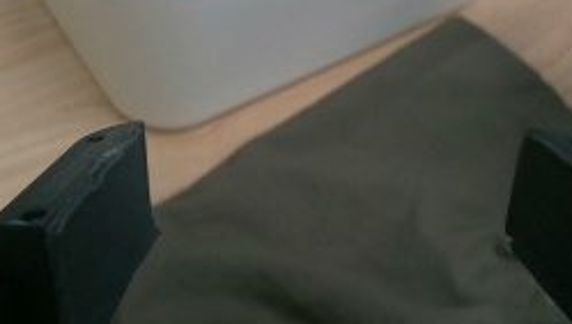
Please tell me whether point (99, 260) or point (433, 164) is farther from the camera.
point (433, 164)

Measure the straight-line distance from point (12, 86) to point (99, 260). Report lengths in centimetres.
~20.0 centimeters

Is point (12, 86) less than 15 centimeters from the camera? (Y/N)
N

What depth does the camera see point (35, 95) at? Report lengths in centimetres.
~23.9 centimeters

Can you see whether point (485, 122) or point (274, 235) is farther from the camera?
point (485, 122)

